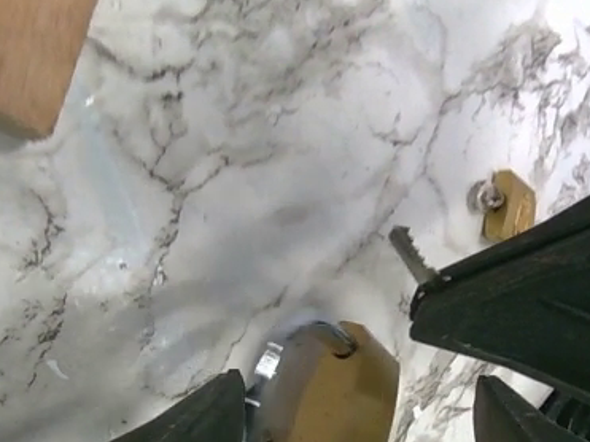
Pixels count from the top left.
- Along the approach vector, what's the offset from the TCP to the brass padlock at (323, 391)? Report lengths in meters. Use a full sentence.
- Looking down the gripper's axis, the fingertips are behind the brass padlock at (323, 391) by 0.023m.
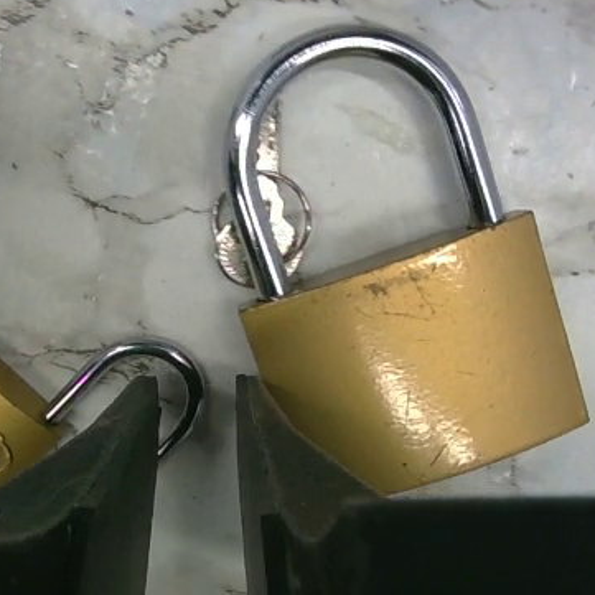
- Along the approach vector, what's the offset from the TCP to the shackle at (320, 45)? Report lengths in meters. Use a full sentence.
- Looking down the gripper's axis, the fingertips are behind the shackle at (320, 45) by 0.052m.
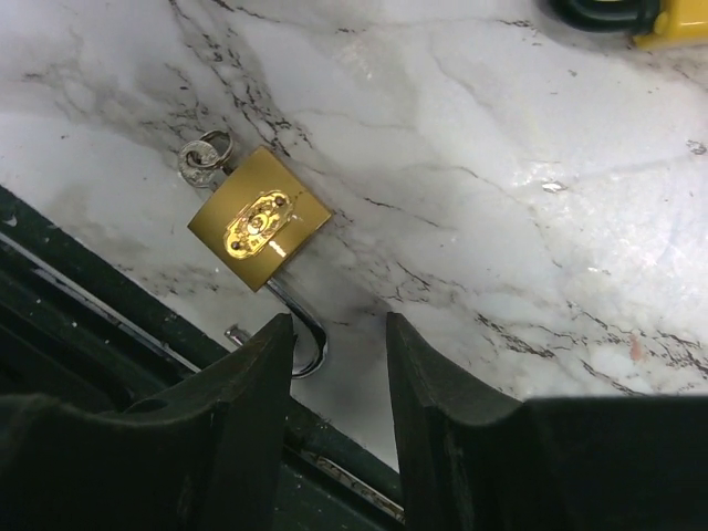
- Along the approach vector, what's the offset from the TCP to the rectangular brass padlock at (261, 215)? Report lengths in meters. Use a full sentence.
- Looking down the gripper's axis, the fingertips are behind the rectangular brass padlock at (261, 215) by 0.019m.
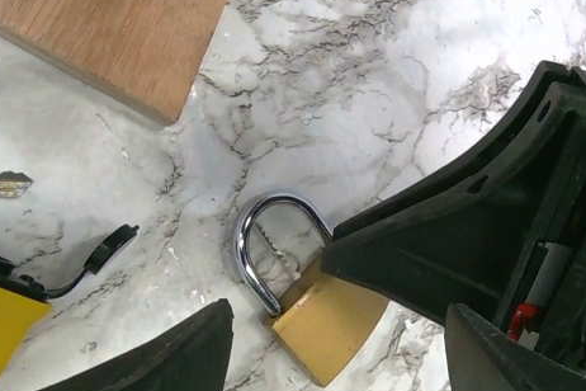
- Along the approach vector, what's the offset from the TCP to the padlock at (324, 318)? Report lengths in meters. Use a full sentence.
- Looking down the gripper's axis, the fingertips are behind the padlock at (324, 318) by 0.059m.
